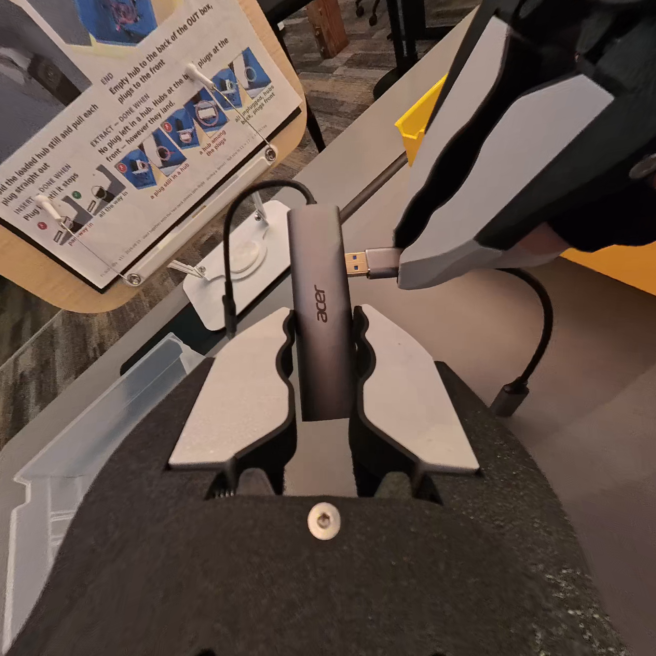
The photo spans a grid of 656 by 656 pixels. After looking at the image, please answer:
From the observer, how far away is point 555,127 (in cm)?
7.1

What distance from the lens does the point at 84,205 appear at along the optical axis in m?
0.255

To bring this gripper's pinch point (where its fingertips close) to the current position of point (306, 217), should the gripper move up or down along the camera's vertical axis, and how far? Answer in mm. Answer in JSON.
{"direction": "up", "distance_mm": 48}

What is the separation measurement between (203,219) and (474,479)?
12.23 inches

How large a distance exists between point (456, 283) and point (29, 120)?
40.6cm

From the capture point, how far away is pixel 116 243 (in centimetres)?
27.3

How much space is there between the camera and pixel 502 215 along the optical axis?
0.273 feet

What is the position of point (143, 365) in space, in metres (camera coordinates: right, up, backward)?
(-0.187, -0.038, -0.279)

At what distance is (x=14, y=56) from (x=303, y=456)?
402mm

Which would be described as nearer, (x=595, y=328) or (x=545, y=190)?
(x=545, y=190)

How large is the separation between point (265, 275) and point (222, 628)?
0.401 m

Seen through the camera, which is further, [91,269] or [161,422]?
[91,269]

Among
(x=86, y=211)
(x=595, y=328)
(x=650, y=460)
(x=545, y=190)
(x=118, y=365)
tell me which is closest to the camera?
(x=545, y=190)

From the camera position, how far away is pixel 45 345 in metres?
2.163

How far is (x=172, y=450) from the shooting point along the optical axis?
0.064 m

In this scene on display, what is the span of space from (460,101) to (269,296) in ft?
1.064

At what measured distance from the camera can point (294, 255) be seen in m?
0.141

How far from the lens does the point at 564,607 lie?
0.043m

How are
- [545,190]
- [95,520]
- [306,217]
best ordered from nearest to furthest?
[95,520] → [545,190] → [306,217]

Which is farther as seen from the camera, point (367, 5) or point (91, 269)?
point (367, 5)

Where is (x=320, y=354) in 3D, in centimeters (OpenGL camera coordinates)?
(-0.3, -1.2, -12.7)

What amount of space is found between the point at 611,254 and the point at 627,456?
0.507 ft

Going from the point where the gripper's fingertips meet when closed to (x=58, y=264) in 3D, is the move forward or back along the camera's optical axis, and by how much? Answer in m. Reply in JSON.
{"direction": "forward", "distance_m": 0.120}

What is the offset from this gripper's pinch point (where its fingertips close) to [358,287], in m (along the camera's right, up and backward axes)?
(0.039, 0.042, -0.201)

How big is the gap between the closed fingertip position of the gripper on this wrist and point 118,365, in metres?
0.476

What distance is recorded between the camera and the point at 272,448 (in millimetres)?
69

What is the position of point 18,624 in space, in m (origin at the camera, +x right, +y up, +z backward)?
(-0.233, -0.223, -0.207)
